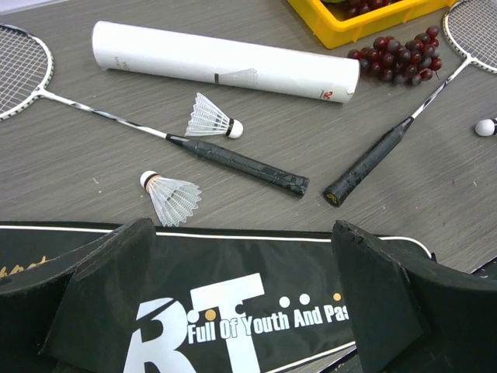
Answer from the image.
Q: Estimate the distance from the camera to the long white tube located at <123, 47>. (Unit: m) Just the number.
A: 0.440
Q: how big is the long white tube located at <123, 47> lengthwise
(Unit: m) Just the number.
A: 0.388
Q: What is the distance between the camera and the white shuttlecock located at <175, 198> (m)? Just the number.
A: 0.367
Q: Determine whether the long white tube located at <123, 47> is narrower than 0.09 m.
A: yep
